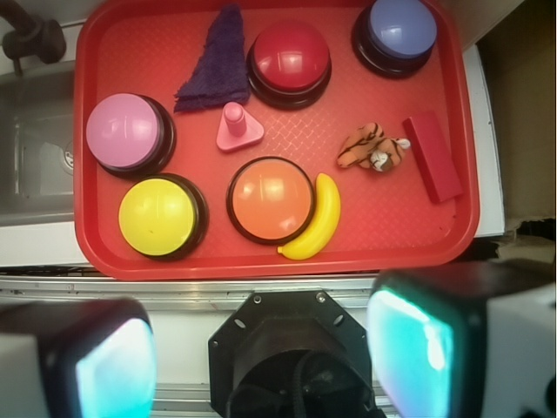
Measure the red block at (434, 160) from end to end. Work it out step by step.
Physical size ≈ 8.9 cm
Opposite edges: (417, 116), (448, 198)
Apparent size = √((448 − 417)² + (198 − 116)²) = 88 px
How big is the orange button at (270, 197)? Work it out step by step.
Physical size ≈ 8.1 cm
Opposite edges: (270, 157), (270, 244)
Apparent size = 244 − 157 = 87 px
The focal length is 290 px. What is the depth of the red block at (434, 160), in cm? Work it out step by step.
Depth = focal length × physical size / apparent size = 290 × 8.9 / 88 = 29.3 cm
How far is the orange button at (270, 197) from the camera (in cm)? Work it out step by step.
Depth = focal length × physical size / apparent size = 290 × 8.1 / 87 = 27.0 cm
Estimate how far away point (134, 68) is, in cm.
29.4
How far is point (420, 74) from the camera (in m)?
0.301
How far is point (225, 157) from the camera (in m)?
0.293
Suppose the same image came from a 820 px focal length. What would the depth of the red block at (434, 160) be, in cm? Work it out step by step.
Depth = focal length × physical size / apparent size = 820 × 8.9 / 88 = 82.9 cm
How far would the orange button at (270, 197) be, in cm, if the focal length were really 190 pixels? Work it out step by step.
Depth = focal length × physical size / apparent size = 190 × 8.1 / 87 = 17.7 cm
